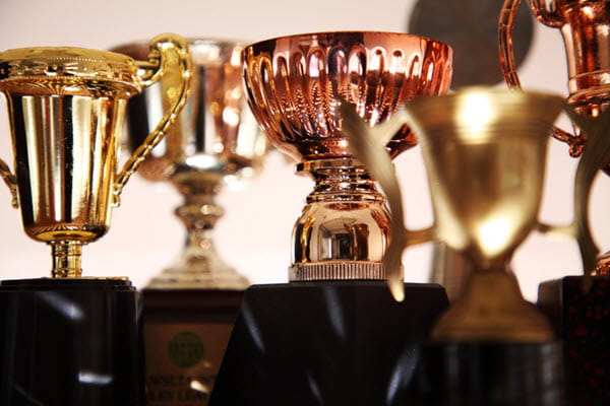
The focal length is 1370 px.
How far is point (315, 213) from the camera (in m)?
0.636
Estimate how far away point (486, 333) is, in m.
0.485
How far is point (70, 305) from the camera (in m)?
0.603
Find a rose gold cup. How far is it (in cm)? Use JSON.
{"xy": [320, 141], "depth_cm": 63.9}
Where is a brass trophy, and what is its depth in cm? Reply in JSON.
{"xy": [488, 237], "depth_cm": 49.5}
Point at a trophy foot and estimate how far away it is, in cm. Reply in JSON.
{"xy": [492, 314], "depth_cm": 48.9}
